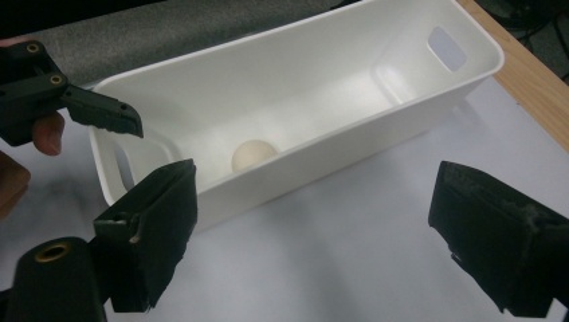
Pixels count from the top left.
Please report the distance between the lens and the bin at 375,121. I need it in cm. 18.6 cm, roughly.
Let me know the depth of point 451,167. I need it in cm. That's 8.1 cm.
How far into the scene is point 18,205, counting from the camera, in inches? It's about 9.8 in away.
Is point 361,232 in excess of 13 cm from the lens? Yes
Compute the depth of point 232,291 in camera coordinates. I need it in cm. Roughly 22.5 cm from the viewpoint.
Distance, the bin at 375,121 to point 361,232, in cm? roughly 10.6 cm
